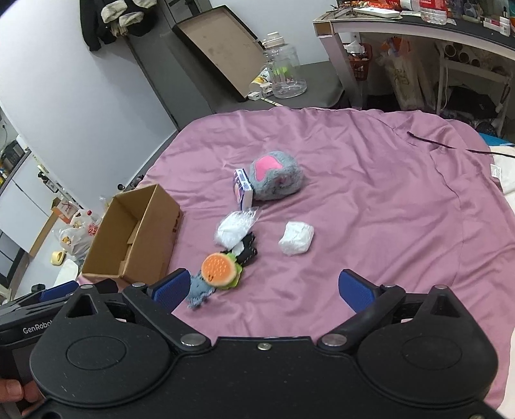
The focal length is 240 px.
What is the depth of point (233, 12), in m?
0.81
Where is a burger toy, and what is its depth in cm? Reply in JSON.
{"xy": [220, 267], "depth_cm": 33.3}
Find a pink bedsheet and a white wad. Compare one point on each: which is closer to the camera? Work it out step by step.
Pink bedsheet: pixel (370, 180), depth ≈ 36.8 cm
White wad: pixel (296, 238), depth ≈ 32.1 cm
Comparison: 32.1 < 36.8
Answer: white wad
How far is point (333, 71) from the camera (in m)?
0.77
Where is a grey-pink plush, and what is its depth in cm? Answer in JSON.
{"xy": [275, 176], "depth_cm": 37.3}
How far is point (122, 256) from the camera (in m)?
0.47
